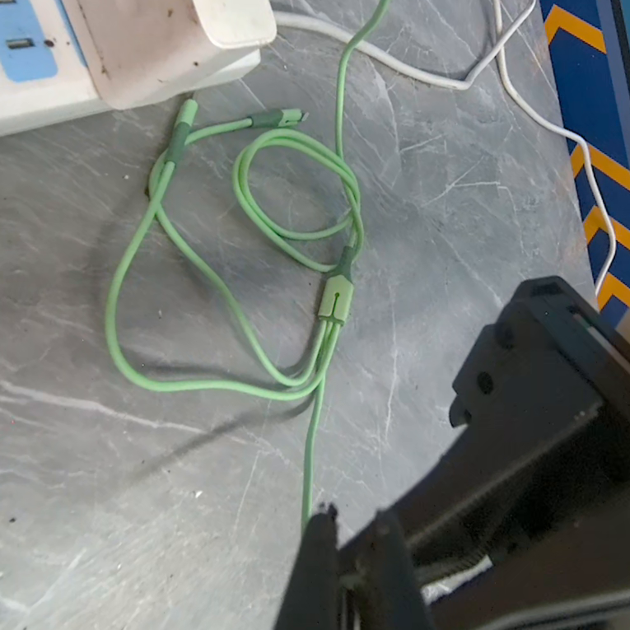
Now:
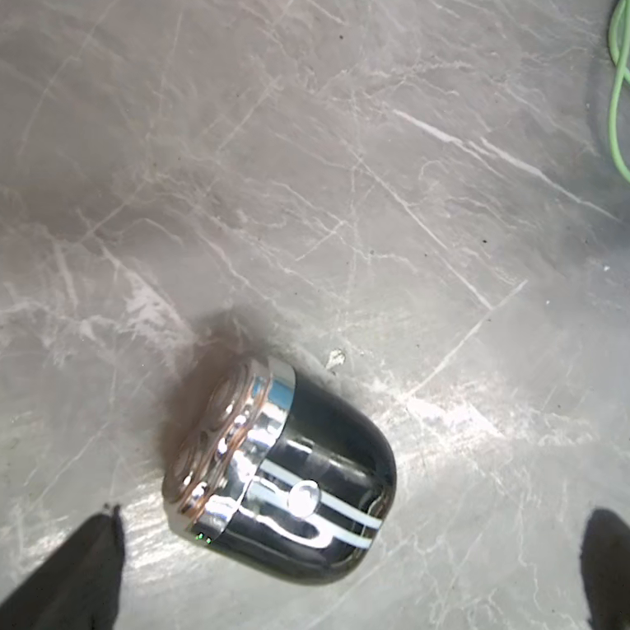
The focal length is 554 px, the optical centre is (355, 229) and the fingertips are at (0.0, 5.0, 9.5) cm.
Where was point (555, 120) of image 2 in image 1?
[116, 337]
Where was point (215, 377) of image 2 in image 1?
out of view
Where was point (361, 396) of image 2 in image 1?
out of view
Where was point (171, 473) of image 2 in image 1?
out of view
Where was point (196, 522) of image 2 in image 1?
out of view
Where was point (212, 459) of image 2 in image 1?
out of view
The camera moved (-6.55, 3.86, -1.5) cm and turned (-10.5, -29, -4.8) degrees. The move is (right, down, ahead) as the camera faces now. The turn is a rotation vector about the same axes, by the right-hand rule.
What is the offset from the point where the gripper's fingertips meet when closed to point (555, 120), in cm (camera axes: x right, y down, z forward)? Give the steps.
Same point in image 1: (116, 337)
Lens distortion: small
With the camera's turn undone = (116, 337) rotated by (10.5, 29, 4.8) degrees = (408, 221)
Disparity in x = 408 - 555 = -147 px
Pixels from centre = 408 - 355 = 53 px
Depth = (focal length * move right - pixels from centre * move ahead) / disparity = (554 * (-6.55) - 53 * (-1.5)) / (-147) = (-3628.7 - (-79.5)) / (-147) = -3549.2 / (-147) = 24.1 cm
Right of the camera ~ 8.7 cm
Down from the camera ~ -4.4 cm
From the fingertips = (right, down, depth) - fingertips = (8.7, -4.4, 24.1) - (0.0, 5.0, 9.5) = (8.7, -9.4, 14.6) cm
Would closing now pinch that exact spot? no
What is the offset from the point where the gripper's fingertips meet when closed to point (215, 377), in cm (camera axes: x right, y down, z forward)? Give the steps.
Same point in image 1: out of view, so can't triangulate
Depth by eye ~ 19.1 cm
Right of the camera ~ -4.8 cm
Down from the camera ~ 4.8 cm
From the fingertips = (right, down, depth) - fingertips = (-4.8, 4.8, 19.1) - (0.0, 5.0, 9.5) = (-4.8, -0.2, 9.6) cm
Would closing now pinch that exact spot? no
